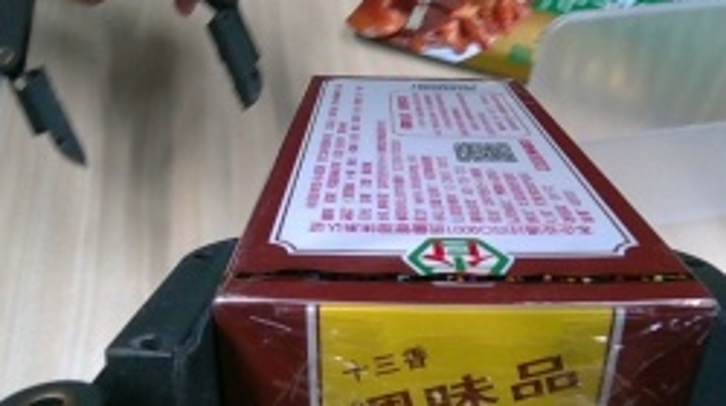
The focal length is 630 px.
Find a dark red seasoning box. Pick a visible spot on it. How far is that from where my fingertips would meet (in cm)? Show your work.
Where the fingertips would meet: at (426, 272), depth ≈ 11.2 cm
Dark red seasoning box: at (460, 308), depth ≈ 7.2 cm
Forward = object depth - fingertip depth = 7.2 - 11.2 = -4.0 cm
Right of the fingertips ≈ 0.1 cm
Down from the fingertips ≈ 0.2 cm
Distance = sqrt(forward^2 + right^2 + down^2) = sqrt((-4.0)^2 + 0.1^2 + 0.2^2) = 4.0 cm
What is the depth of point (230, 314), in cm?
7.3
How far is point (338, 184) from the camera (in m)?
0.098
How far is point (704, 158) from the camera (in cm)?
25.9
